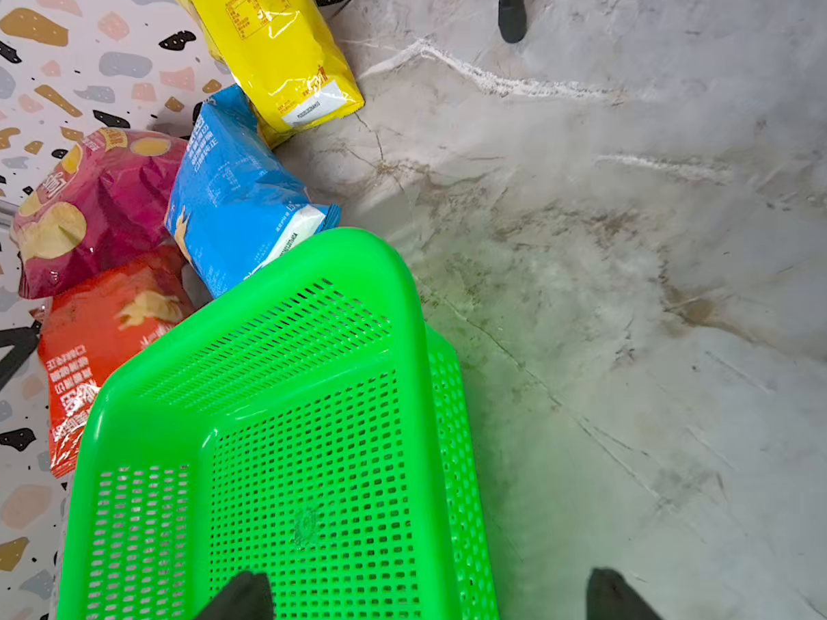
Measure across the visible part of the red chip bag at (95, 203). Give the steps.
True span: about 13.2 cm
Opposite edges: (70, 149), (123, 262)
Span in pixels = sqrt((123 - 70)^2 + (262 - 149)^2) = 125 px
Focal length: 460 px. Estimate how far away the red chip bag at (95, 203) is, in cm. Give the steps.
Depth = focal length * true span / span in pixels = 460 * 13.2 / 125 = 48.6 cm
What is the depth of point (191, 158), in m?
0.41
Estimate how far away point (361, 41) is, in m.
0.43
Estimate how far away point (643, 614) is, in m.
0.08
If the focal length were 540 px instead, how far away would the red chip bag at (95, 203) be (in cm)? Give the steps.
Depth = focal length * true span / span in pixels = 540 * 13.2 / 125 = 57.0 cm
